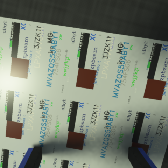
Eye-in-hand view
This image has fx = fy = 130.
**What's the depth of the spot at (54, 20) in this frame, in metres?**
0.131 m

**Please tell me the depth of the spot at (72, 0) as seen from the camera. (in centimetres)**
12.9 cm

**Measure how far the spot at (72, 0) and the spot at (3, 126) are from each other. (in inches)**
6.0 in

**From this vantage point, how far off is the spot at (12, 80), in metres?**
0.138 m

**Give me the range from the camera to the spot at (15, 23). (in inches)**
5.1 in

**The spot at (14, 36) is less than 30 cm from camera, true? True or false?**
true

